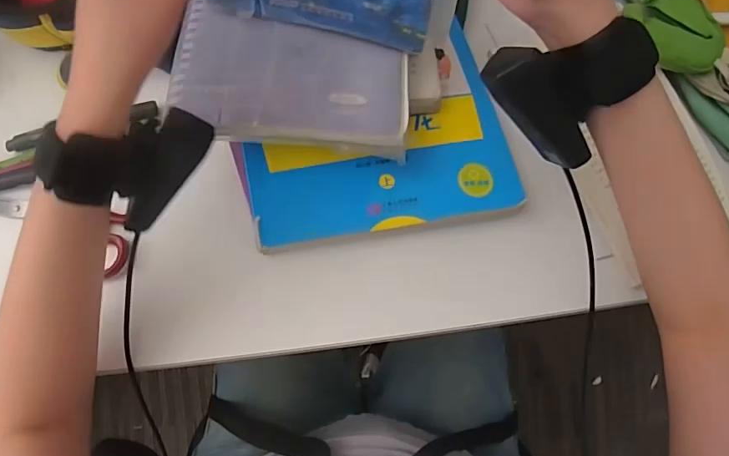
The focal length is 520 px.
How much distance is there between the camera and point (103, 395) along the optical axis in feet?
2.98

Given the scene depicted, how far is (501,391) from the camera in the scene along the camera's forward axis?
0.52 m

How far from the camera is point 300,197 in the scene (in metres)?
0.33

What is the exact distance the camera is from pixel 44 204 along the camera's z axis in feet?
0.71

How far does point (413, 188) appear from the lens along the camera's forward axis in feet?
1.11

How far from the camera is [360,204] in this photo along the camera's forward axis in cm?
33.4

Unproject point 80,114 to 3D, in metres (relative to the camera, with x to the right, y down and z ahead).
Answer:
(-0.123, -0.056, 0.202)

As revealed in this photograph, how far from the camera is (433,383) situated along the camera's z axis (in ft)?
1.70

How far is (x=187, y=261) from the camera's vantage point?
0.33 meters

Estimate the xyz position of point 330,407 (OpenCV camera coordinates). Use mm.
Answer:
(-34, 189, 524)

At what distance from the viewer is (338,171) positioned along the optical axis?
0.34 meters

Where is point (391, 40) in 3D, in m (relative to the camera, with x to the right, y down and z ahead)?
(0.020, -0.116, 0.303)
